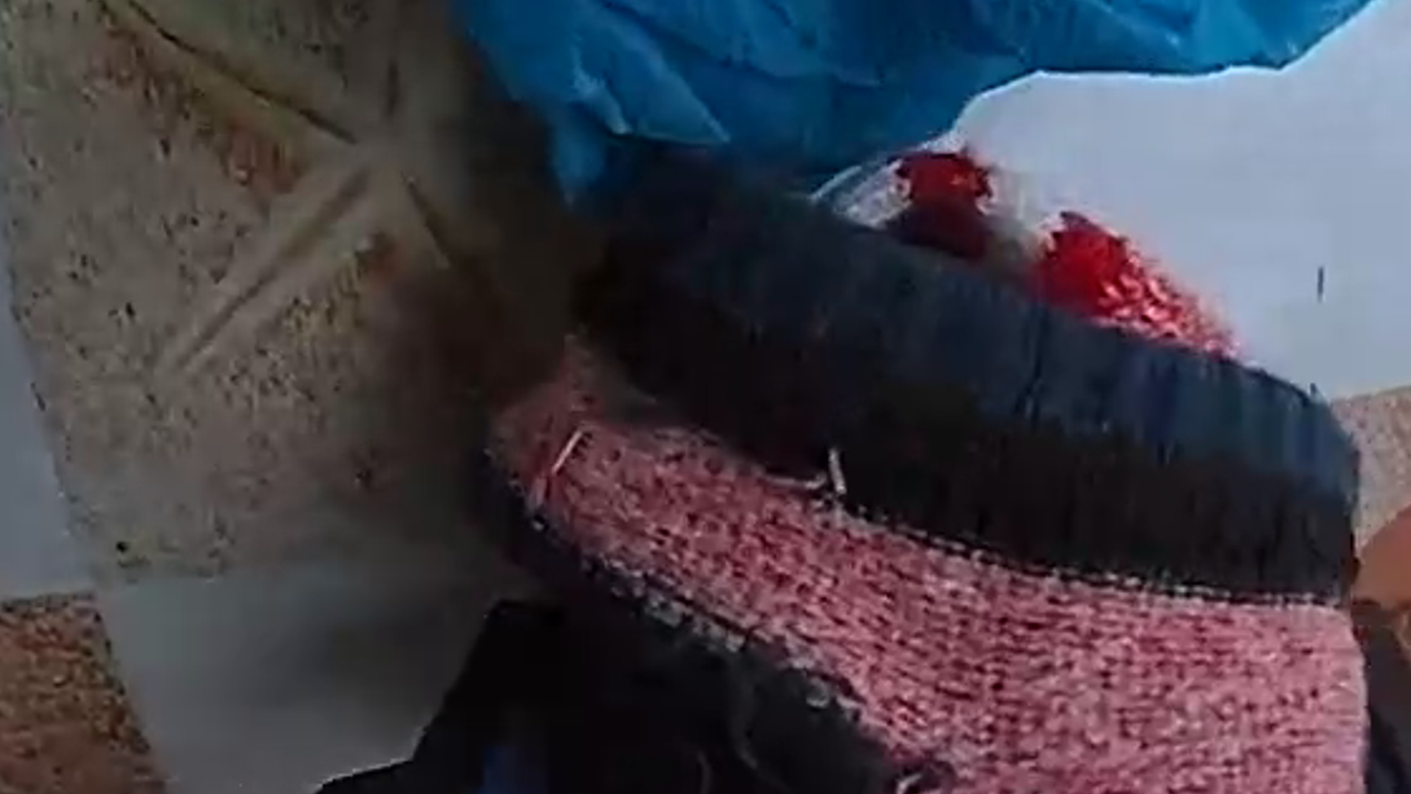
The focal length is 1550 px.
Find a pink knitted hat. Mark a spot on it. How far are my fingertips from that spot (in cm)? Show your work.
Where the fingertips would meet: at (926, 651), depth ≈ 13.1 cm
Pink knitted hat: at (961, 752), depth ≈ 8.2 cm
Forward = object depth − fingertip depth = 8.2 − 13.1 = -4.9 cm
Right of the fingertips ≈ 0.2 cm
Down from the fingertips ≈ -0.7 cm
Total distance = √(forward² + right² + down²) = √((-4.9)² + 0.2² + (-0.7)²) = 5.0 cm
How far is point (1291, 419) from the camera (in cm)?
9.3
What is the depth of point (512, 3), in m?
0.083
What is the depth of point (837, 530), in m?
0.086
